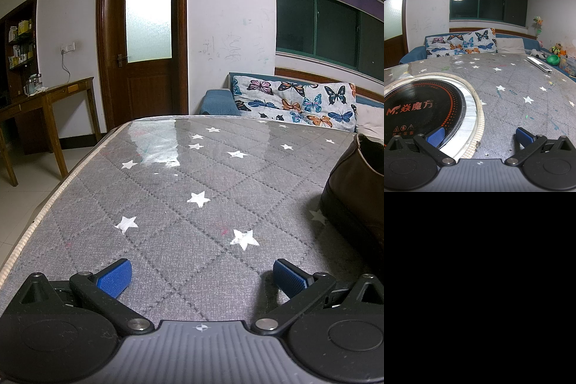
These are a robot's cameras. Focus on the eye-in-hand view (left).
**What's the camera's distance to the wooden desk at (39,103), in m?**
1.185 metres

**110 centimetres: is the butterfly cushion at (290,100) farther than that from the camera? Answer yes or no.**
yes

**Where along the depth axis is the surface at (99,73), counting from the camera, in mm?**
1783 millimetres

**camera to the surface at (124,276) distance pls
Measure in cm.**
13.0 centimetres

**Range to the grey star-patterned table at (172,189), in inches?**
9.4 inches

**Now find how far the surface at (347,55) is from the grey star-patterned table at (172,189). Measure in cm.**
320.3 centimetres

